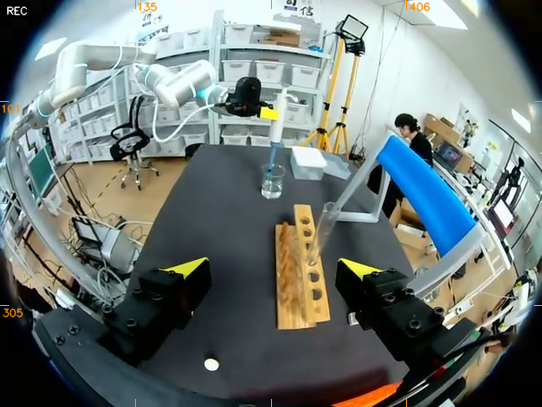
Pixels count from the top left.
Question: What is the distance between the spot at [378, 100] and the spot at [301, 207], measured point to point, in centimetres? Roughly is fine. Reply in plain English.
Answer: 262 centimetres or so.

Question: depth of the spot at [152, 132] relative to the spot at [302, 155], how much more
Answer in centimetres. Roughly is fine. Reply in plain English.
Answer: Estimated 135 centimetres.

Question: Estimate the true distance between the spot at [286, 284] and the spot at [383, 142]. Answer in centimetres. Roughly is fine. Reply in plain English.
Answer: Around 35 centimetres.

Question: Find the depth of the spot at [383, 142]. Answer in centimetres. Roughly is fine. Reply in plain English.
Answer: Somewhere near 32 centimetres.

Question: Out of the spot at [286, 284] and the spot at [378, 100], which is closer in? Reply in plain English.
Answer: That's the spot at [286, 284].

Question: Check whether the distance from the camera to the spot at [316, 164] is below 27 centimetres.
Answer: No

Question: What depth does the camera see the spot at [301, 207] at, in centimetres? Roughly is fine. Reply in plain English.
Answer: Roughly 38 centimetres.

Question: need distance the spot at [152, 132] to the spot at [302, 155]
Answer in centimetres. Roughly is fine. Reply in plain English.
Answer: About 239 centimetres.

